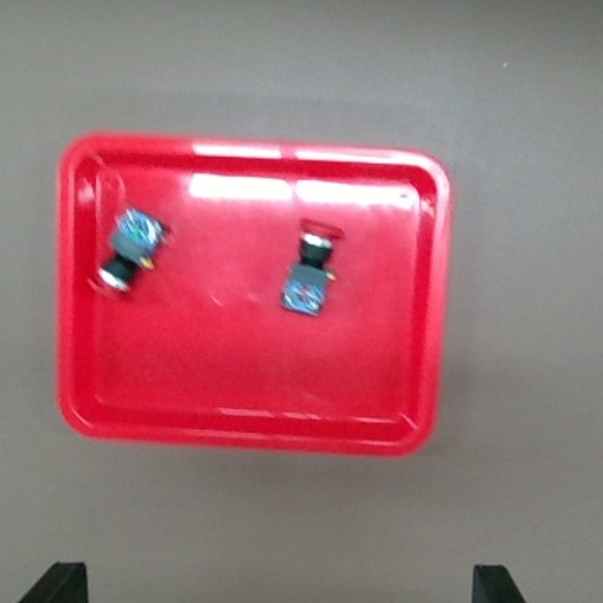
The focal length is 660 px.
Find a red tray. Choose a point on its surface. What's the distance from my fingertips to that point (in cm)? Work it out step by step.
Where the fingertips would meet: pixel (282, 579), depth ≈ 16.4 cm
Red tray: pixel (192, 357), depth ≈ 59.1 cm
Ahead = object depth - fingertip depth = 59.1 - 16.4 = 42.7 cm
Right of the fingertips ≈ -10.8 cm
Down from the fingertips ≈ -3.9 cm
Distance = √(ahead² + right² + down²) = √(42.7² + (-10.8)² + (-3.9)²) = 44.2 cm
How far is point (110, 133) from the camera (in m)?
0.534
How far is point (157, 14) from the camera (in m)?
0.551
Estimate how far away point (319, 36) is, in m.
0.552
